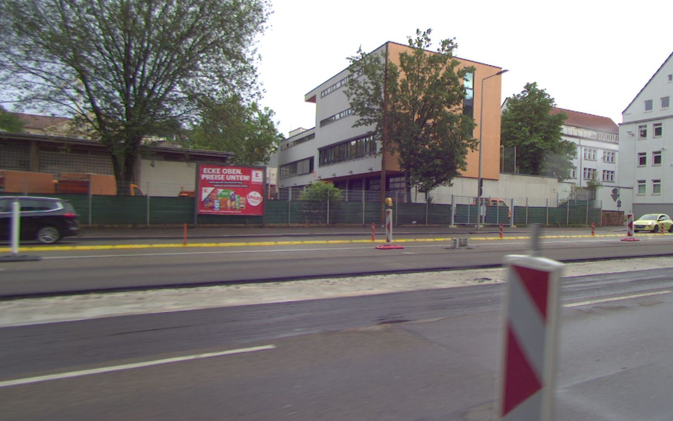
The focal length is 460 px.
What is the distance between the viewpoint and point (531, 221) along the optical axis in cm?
3643

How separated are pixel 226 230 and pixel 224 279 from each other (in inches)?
587

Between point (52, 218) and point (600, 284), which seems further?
point (52, 218)

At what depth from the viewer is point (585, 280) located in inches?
357

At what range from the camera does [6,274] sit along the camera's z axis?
8.74 meters

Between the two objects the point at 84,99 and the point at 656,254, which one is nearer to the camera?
the point at 656,254

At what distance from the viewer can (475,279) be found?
9.39 meters

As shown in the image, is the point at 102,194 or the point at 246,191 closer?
the point at 102,194

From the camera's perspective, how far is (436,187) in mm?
39078

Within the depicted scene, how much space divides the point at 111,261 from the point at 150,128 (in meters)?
12.1

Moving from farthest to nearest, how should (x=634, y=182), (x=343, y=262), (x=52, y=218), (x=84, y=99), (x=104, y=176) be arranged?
(x=634, y=182)
(x=104, y=176)
(x=84, y=99)
(x=52, y=218)
(x=343, y=262)

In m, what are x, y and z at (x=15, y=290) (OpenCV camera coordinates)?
(-4.84, 1.16, 7.48)

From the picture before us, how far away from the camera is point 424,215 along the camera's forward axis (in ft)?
105

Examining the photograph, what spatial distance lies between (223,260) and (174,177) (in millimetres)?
26958

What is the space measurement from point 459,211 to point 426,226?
5.21 m

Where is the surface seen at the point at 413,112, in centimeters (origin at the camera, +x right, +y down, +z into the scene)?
(647, -789, 3781)

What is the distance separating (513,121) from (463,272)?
5202 cm

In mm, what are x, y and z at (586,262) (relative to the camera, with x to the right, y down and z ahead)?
(6810, 1369, 11893)

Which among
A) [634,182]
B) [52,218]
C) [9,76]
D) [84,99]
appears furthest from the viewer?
[634,182]

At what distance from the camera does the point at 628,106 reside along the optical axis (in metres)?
62.1

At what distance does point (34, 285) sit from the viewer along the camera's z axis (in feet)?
25.5

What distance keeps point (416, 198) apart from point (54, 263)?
80.4 feet

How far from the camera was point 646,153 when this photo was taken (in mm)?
59866
